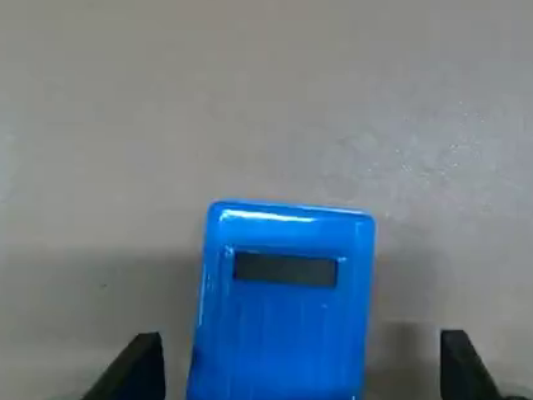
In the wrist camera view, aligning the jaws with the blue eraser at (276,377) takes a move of 7 millimeters left and 4 millimeters down.
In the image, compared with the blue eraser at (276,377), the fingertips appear higher.
